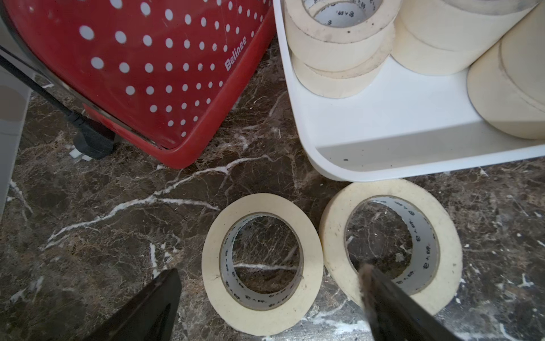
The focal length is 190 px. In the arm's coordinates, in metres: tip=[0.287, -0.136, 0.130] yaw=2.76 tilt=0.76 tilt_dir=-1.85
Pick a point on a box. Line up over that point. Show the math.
Box: at (363, 125)
Going straight down, the gripper lands at: (281, 251)
Error right in the picture ~ 0.105 m
Error up in the picture ~ 0.137 m
Picture right, in the arm's axes = (cos(yaw), sin(yaw)) = (cos(2.76), sin(2.76)) = (-0.928, 0.372)
Picture up, in the arm's axes = (-sin(yaw), cos(yaw)) = (-0.372, -0.928)
Move = error right * picture right + error up * picture up = 0.105 * (-0.928, 0.372) + 0.137 * (-0.372, -0.928) = (-0.148, -0.088) m
Target = tip + move = (0.287, -0.136) + (-0.148, -0.088) = (0.139, -0.224) m
Length of the move = sqrt((-0.148)**2 + (-0.088)**2) = 0.172 m
Lined up before moving (within 0.02 m)? 0.172 >= 0.02, so no
